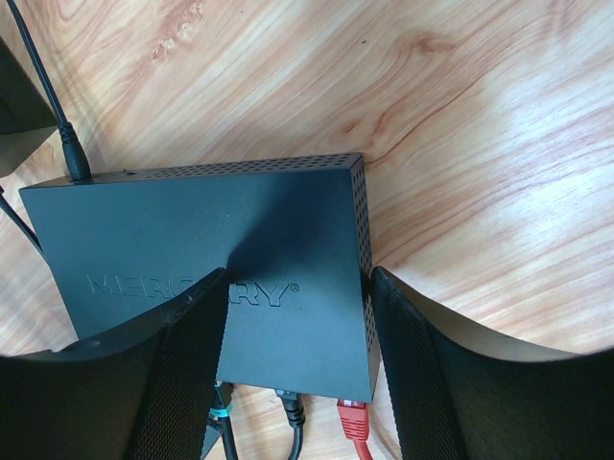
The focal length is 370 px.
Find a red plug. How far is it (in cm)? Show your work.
Pixel: (352, 411)
Opposite edges: (343, 430), (368, 428)
Apparent span = sqrt((368 - 343)^2 + (430 - 428)^2) = 25 px
Actual span: about 1.2 cm
Distance from the camera = focal length * actual span / apparent span = 370 * 1.2 / 25 = 17.8 cm
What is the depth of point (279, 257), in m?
0.141
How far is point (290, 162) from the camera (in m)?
0.141
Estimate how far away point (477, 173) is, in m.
0.129
